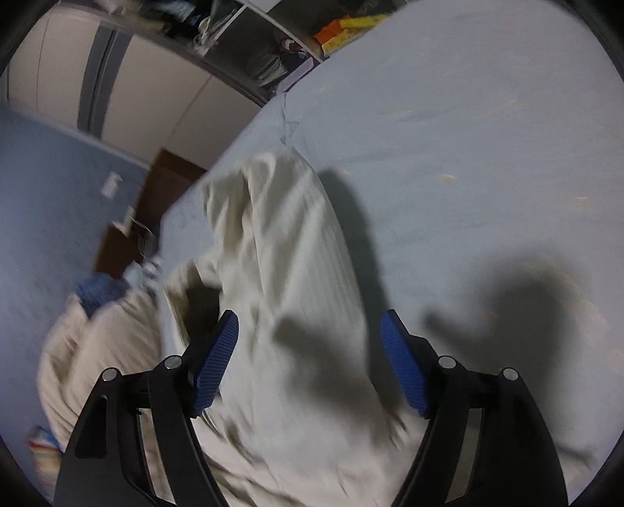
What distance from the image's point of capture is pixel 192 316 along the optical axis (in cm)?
23.6

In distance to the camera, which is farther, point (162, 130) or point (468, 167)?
point (162, 130)

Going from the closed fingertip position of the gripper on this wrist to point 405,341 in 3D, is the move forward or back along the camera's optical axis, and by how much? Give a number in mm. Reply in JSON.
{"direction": "back", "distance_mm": 44}

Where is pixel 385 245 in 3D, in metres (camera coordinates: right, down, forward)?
(0.061, -0.006, 0.190)

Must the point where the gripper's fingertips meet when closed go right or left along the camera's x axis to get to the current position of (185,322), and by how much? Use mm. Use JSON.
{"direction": "left", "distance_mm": 139}

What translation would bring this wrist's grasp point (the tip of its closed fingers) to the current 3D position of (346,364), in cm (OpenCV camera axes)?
(2.1, 3.6, 1.2)

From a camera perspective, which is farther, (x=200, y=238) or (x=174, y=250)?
(x=174, y=250)

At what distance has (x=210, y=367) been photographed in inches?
2.97

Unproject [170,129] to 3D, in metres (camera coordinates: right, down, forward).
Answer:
(-0.819, -0.714, 1.073)

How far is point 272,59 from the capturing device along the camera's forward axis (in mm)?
1021

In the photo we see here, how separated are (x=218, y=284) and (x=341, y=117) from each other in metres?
0.263

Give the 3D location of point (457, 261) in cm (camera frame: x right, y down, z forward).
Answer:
(10.1, 0.6, 14.4)

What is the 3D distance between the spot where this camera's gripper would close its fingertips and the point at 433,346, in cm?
8.5

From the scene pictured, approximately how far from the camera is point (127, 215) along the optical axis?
1.138m

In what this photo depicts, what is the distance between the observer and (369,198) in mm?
216

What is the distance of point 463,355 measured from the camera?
0.119m

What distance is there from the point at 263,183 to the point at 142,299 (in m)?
0.884

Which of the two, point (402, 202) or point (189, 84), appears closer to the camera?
point (402, 202)

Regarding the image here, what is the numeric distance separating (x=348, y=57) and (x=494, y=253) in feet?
1.377

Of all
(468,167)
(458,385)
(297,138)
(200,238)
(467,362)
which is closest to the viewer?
(458,385)

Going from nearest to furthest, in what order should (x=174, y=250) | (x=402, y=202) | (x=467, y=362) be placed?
(x=467, y=362)
(x=402, y=202)
(x=174, y=250)

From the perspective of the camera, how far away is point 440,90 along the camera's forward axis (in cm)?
18.4

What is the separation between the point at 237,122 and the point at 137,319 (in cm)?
105.2

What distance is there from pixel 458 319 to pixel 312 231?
118 mm

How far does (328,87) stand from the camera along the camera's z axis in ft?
1.119

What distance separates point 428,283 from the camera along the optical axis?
0.508 feet

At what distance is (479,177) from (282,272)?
0.167m
